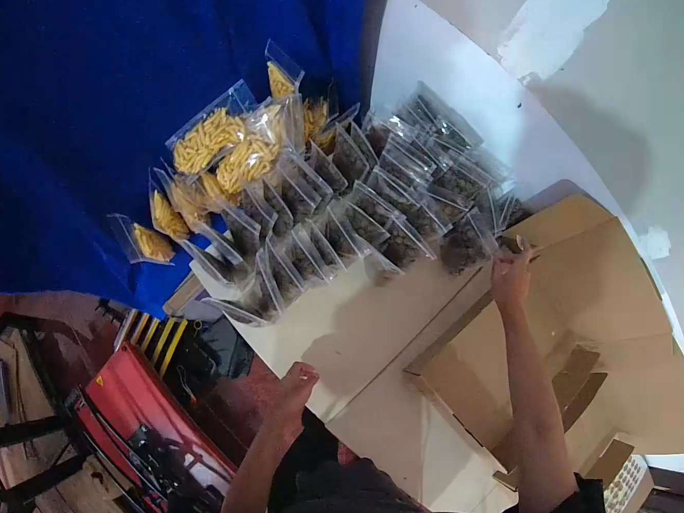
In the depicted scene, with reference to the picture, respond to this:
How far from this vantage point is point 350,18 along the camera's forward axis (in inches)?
19.72

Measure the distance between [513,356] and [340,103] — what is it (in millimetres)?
661

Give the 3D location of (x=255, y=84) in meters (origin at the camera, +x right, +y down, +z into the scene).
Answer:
(-0.206, -0.376, 0.611)

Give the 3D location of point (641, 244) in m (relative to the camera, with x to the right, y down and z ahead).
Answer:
(0.524, -0.028, 0.374)

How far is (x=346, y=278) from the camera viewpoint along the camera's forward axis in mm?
614

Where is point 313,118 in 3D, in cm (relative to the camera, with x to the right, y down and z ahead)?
(-8.1, -33.8, 73.4)

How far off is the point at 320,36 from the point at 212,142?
315 millimetres

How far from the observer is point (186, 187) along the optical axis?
649 millimetres

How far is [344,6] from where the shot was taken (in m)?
0.481

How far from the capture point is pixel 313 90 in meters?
0.697

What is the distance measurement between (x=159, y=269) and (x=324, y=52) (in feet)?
2.244

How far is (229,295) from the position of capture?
0.595 m

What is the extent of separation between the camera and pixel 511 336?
0.408 m

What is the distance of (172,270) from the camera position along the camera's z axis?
2.566 ft

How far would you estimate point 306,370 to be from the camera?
539 mm
